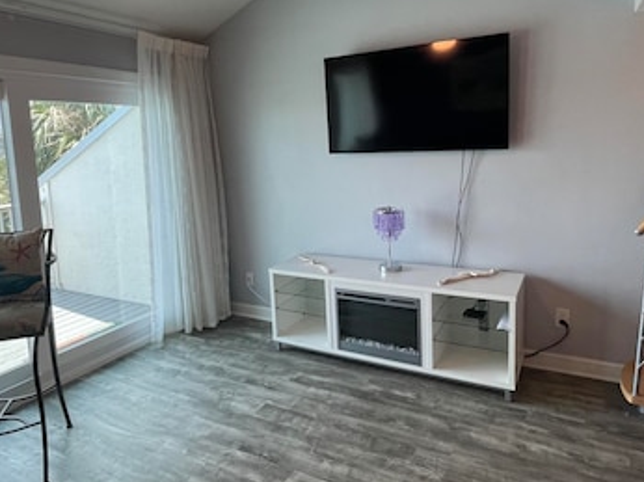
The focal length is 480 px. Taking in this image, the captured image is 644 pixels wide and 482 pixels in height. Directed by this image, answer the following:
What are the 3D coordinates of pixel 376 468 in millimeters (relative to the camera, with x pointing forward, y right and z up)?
(2204, 220, -973)

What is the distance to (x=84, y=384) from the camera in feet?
9.52

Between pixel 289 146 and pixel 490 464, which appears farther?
pixel 289 146

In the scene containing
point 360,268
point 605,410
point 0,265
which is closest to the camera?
point 0,265

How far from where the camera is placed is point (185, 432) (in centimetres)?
244

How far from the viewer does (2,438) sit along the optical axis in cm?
236

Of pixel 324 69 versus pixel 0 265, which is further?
pixel 324 69

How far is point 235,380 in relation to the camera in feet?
9.69

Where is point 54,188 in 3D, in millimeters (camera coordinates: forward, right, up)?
(3139, -1872, 373)

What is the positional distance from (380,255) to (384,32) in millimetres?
1489

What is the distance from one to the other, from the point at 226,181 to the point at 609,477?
9.72 feet

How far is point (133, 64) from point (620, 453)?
11.5 ft

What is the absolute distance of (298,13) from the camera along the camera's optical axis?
3240 millimetres

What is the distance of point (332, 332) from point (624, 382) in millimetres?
1533

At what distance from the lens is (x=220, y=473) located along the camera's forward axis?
84.9 inches

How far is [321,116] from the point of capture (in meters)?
3.34

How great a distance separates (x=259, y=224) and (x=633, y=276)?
2.42 m

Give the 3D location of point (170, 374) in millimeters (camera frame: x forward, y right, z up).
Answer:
(3027, -981, -832)

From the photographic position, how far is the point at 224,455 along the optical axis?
228 cm

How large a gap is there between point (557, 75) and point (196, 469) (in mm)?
2724

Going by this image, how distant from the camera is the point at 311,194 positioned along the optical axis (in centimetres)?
351

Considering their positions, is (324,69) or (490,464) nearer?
(490,464)

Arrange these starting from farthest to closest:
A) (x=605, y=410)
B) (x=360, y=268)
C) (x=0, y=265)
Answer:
1. (x=360, y=268)
2. (x=605, y=410)
3. (x=0, y=265)
